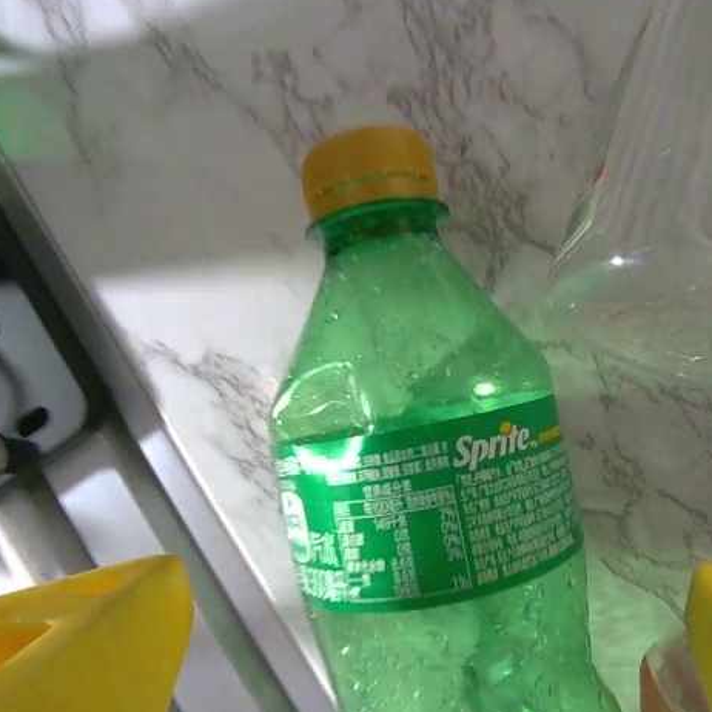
**Suppose the picture is reflected across a vertical line. Would the green Sprite bottle located at (421, 506) then sit to the right or left of the grey rail located at (174, 501)?**
left

**Stretching a string straight from the camera to each, which of the green Sprite bottle located at (421, 506) or the grey rail located at (174, 501) needs more string?**
the grey rail

**Would it be incorrect to say the green Sprite bottle located at (421, 506) sits farther from the lens than the grey rail located at (174, 501)?**
yes

**Suppose the robot is aiming for the green Sprite bottle located at (421, 506) but is positioned above the grey rail located at (174, 501) by mistake. To fix this, should it move right or left?**
right

